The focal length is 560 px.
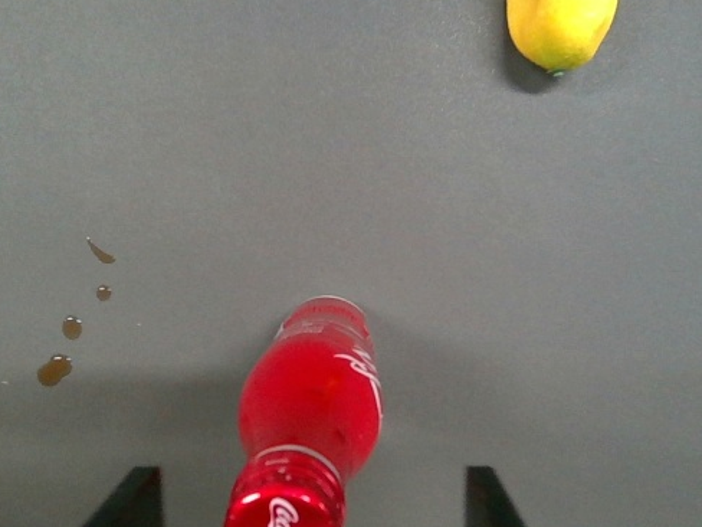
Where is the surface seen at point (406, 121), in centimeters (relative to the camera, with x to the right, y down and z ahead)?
(2.9, -7.3, 29.2)

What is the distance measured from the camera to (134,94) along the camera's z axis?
0.291 meters

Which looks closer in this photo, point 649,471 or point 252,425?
point 252,425

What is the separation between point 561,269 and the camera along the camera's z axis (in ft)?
0.985

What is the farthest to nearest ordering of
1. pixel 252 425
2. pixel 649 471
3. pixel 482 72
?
pixel 649 471
pixel 482 72
pixel 252 425

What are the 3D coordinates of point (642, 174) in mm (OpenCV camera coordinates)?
(154, -47, 296)

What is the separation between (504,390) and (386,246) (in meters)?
0.104

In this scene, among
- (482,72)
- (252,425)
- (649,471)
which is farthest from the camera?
(649,471)

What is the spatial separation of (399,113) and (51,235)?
19.8cm

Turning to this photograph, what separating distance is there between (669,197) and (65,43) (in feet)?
1.072

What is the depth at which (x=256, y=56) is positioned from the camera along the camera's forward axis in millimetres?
289

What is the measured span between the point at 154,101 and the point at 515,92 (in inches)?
7.39

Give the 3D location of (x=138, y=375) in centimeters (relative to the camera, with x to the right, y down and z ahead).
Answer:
(-11.9, 6.2, 30.5)

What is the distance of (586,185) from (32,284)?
304 millimetres

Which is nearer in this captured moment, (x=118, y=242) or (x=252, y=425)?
(x=252, y=425)

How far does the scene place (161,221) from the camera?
297 millimetres

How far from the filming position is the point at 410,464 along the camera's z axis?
31.0 cm

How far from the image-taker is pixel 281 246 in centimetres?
29.8

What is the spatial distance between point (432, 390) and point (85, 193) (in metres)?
0.217

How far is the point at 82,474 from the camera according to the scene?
0.310 m

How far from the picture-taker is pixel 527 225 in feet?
0.977

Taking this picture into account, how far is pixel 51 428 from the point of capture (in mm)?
308
